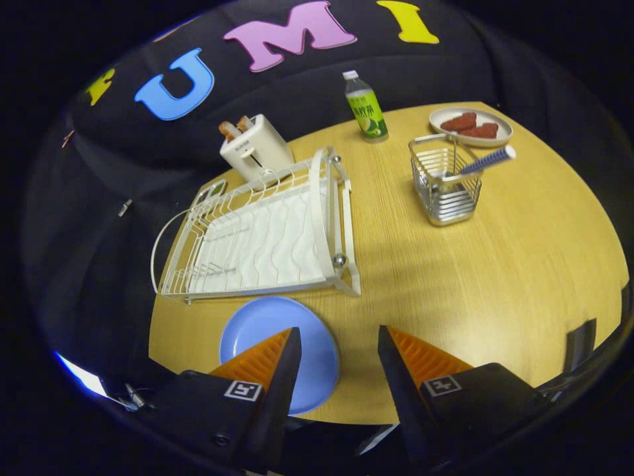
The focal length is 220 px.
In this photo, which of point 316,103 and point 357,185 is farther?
point 316,103

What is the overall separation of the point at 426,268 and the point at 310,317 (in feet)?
0.53

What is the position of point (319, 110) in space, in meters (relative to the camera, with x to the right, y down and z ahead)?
(-0.003, -0.486, 0.600)

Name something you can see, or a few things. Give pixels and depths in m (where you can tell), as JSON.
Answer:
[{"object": "green bottle", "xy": [366, 109], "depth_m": 0.364}, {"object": "spoon", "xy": [489, 160], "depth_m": 0.144}, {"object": "white dish rack", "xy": [267, 231], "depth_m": 0.401}, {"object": "toaster", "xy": [255, 149], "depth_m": 0.420}, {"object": "blue plate", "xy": [271, 330]}, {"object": "wire basket", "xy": [446, 185]}]

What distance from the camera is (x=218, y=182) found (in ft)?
2.16

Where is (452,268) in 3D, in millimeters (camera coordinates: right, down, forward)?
(161, 41, 222)

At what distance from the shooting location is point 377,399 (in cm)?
16.7

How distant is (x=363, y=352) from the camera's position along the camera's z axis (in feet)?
0.70

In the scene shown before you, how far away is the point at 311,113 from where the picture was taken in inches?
23.96

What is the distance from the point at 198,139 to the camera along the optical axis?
0.64 meters

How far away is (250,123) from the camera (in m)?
0.47

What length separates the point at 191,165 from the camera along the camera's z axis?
2.417ft

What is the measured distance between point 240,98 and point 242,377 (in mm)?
782

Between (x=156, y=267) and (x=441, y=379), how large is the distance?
1.06 metres

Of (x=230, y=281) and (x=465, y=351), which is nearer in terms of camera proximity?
(x=465, y=351)

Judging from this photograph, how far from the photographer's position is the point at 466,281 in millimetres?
203

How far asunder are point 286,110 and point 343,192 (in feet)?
1.57
